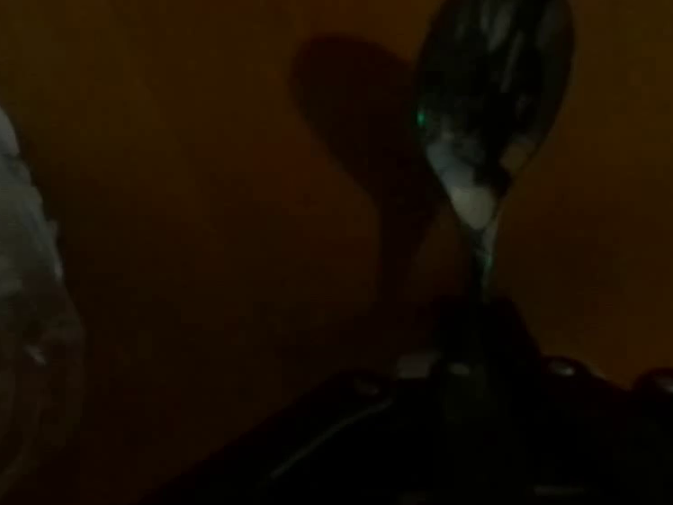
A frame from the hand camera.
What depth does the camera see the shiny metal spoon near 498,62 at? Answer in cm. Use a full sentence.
From the viewpoint of this photo, the shiny metal spoon near 498,62 is 12.5 cm away.

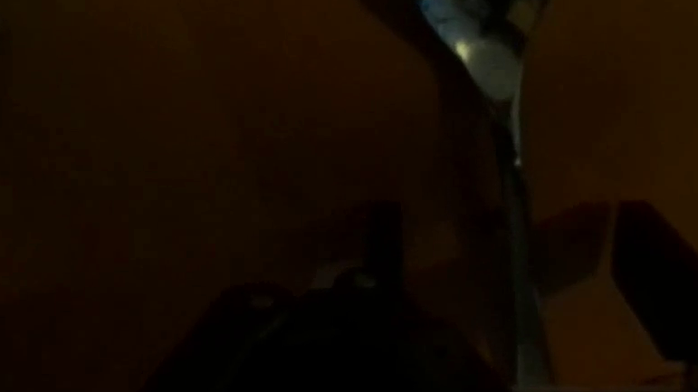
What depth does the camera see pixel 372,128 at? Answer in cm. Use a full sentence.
From the viewpoint of this photo, pixel 372,128 is 15.3 cm away.

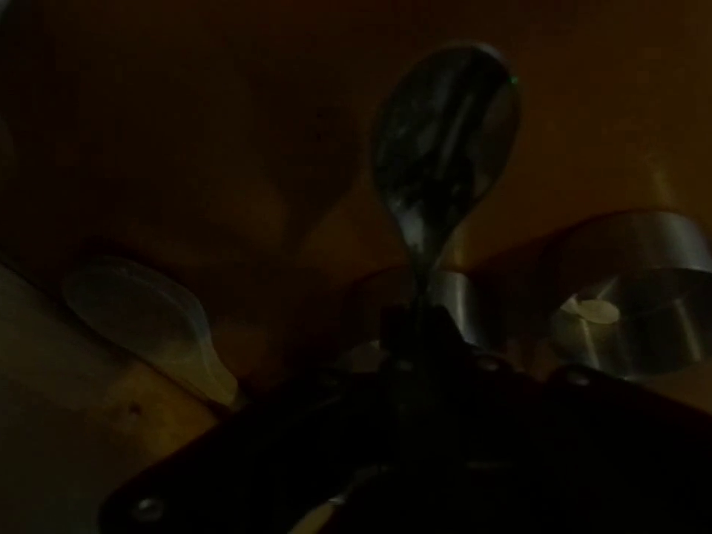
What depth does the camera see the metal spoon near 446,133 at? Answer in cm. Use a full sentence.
From the viewpoint of this photo, the metal spoon near 446,133 is 13.2 cm away.

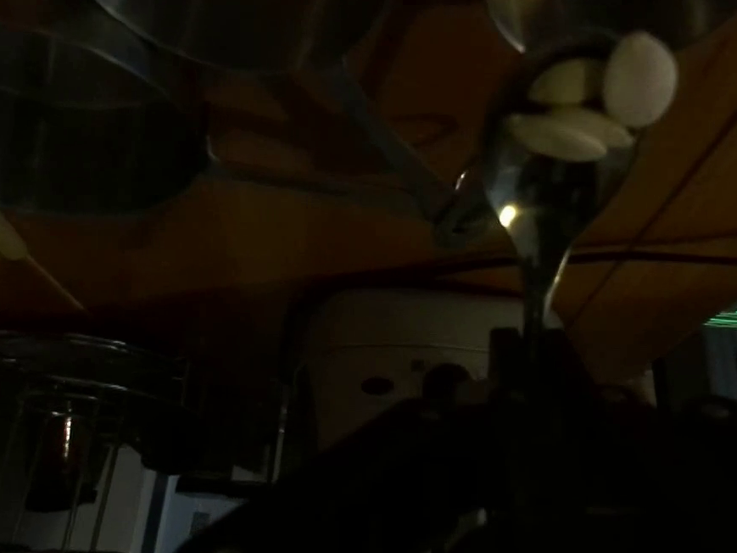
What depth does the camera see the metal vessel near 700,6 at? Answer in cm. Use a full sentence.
From the viewpoint of this photo, the metal vessel near 700,6 is 13.4 cm away.

